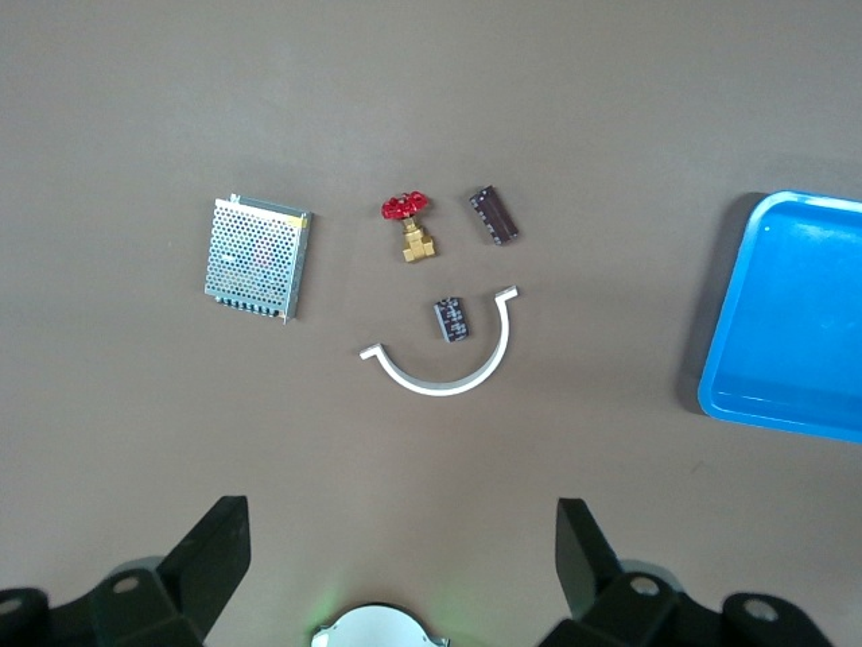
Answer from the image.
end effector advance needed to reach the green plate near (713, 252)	not visible
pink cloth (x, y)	no pink cloth in this image
pixel of the capacitor	(454, 320)
